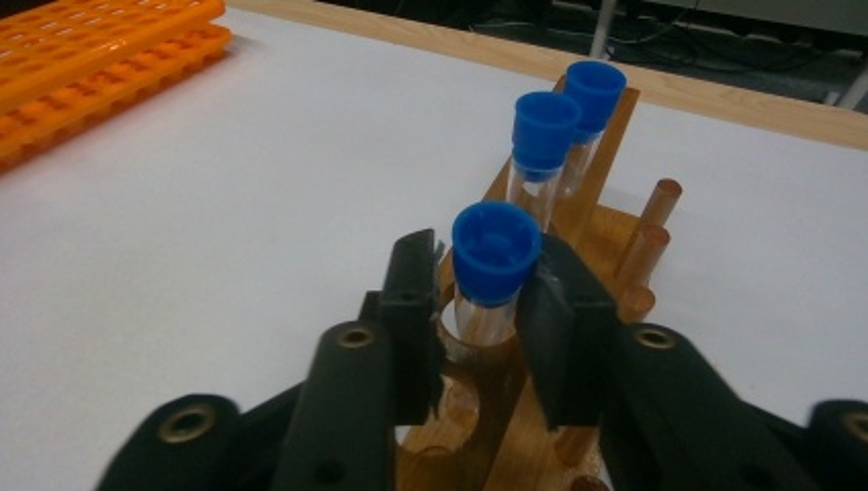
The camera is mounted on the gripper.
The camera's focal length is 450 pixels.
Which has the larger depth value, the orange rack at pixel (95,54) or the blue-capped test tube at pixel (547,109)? The orange rack
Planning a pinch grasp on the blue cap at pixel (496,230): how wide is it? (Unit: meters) 0.016 meters
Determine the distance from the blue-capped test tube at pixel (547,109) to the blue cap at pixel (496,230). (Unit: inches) 1.6 inches
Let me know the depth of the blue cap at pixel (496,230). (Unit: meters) 0.086 meters
